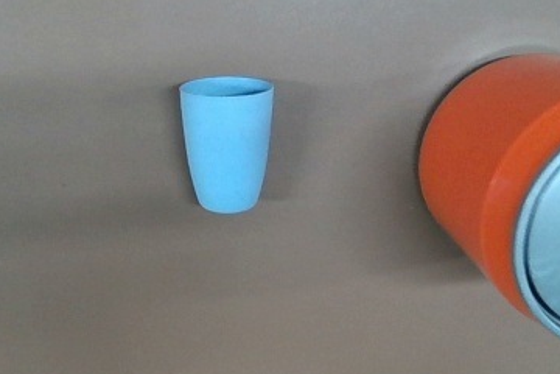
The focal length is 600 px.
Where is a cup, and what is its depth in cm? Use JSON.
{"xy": [227, 112], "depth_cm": 47.3}
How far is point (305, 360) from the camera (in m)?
0.637
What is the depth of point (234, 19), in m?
0.517
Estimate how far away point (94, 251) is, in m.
0.598
